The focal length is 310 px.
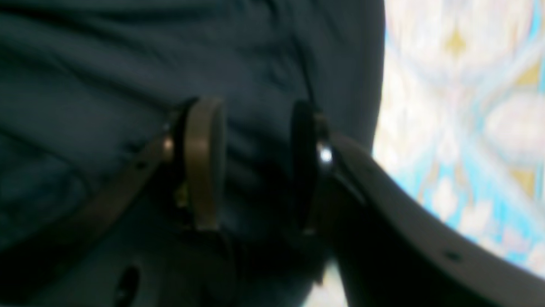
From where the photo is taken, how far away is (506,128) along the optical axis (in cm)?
17.4

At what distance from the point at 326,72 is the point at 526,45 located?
0.377 feet

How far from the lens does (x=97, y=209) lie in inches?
2.59

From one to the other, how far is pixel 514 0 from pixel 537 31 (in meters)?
0.02

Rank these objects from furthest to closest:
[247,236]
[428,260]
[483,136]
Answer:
[483,136] → [247,236] → [428,260]

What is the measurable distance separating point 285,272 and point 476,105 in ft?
0.46

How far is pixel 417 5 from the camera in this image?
0.18 m

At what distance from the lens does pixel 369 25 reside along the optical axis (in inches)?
6.32

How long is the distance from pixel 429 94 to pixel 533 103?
0.05 metres

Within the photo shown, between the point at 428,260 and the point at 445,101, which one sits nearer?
the point at 428,260

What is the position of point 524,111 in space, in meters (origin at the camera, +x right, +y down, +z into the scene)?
(0.136, -0.023, 0.174)

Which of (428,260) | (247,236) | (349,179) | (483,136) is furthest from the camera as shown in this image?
(483,136)

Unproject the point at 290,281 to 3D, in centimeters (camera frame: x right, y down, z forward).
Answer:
(0.8, 6.3, 15.6)

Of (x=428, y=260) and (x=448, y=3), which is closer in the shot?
(x=428, y=260)

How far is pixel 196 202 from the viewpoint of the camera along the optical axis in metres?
0.09

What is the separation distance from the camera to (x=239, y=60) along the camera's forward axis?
0.16 metres

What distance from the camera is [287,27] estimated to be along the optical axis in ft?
0.51

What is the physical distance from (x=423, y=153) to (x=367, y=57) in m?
0.06

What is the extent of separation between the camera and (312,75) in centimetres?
15.7

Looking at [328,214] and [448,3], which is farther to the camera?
[448,3]

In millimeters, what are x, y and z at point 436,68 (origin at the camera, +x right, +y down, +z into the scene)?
(93, -48, 179)

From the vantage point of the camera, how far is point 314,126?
94 mm

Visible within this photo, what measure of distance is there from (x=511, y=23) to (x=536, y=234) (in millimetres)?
116
